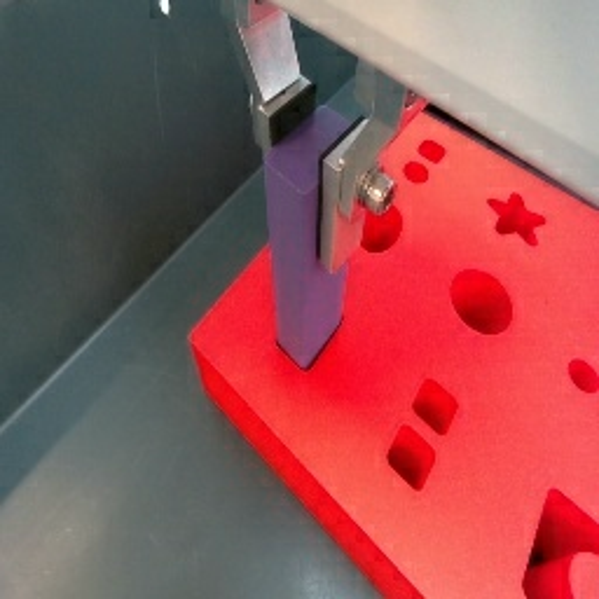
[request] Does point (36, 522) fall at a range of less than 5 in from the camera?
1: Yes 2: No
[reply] 2
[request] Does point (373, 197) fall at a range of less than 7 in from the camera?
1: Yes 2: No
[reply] 1
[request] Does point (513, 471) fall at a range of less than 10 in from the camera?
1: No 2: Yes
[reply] 2
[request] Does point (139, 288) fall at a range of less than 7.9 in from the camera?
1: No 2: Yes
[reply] 1
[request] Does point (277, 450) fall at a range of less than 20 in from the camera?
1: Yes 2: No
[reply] 1
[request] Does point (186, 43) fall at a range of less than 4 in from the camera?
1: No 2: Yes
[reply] 1
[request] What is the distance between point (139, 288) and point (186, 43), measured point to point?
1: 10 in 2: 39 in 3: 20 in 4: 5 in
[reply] 4
